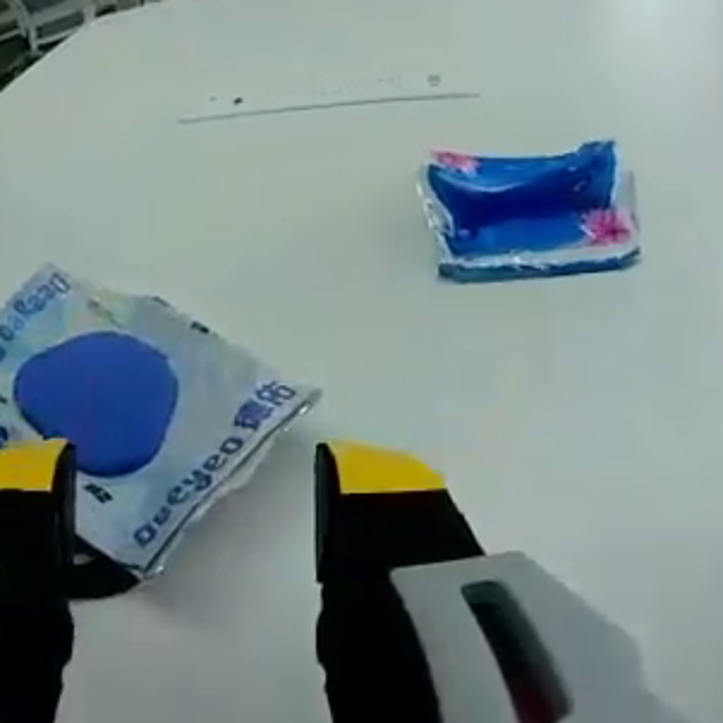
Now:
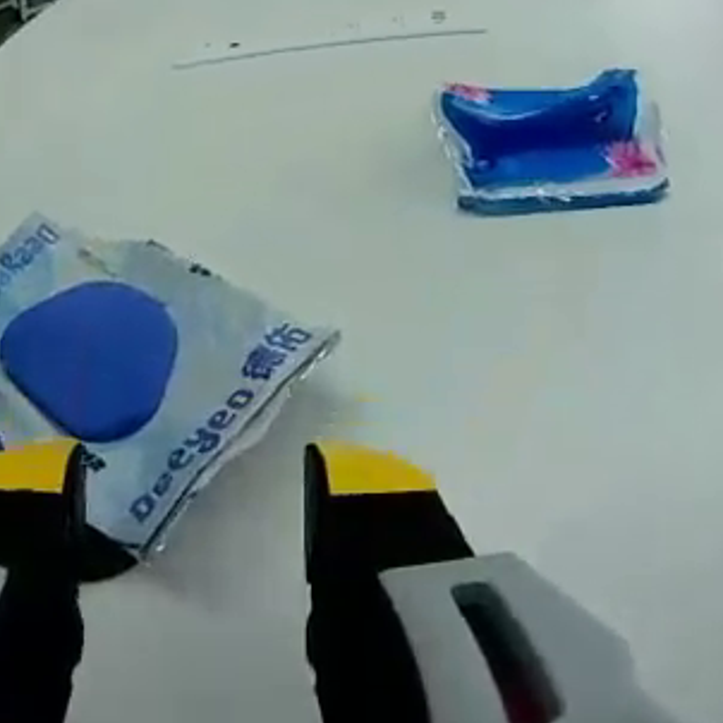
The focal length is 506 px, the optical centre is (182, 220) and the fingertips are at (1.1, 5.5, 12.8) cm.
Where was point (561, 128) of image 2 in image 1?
[541, 198]
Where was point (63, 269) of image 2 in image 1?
[73, 317]
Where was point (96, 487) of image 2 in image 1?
[101, 513]
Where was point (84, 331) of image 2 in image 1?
[93, 376]
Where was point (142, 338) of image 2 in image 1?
[145, 387]
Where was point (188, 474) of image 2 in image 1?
[185, 508]
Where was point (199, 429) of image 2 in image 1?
[195, 470]
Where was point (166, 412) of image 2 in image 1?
[166, 453]
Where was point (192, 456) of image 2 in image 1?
[189, 493]
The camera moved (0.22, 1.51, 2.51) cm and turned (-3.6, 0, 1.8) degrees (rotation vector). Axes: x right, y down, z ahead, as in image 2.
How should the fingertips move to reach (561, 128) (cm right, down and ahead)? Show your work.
Match in image 1: (541, 198)
Lens distortion: too large to triangulate
Depth by eye ≈ 21.5 cm
Right of the camera ≈ 20.6 cm
Down from the camera ≈ -5.0 cm
Offset = (right, down, depth) - fingertips = (20.6, -5.0, 21.5) - (1.1, 5.5, 12.8) = (19.5, -10.5, 8.7) cm
Is that point where the fingertips would close? no
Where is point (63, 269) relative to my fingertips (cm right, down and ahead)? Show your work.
Match in image 1: (73, 317)
Lens distortion: too large to triangulate
Depth by eye ≈ 27.8 cm
Right of the camera ≈ -6.7 cm
Down from the camera ≈ 2.7 cm
Offset = (right, down, depth) - fingertips = (-6.7, 2.7, 27.8) - (1.1, 5.5, 12.8) = (-7.8, -2.8, 15.0) cm
Is that point where the fingertips would close? no
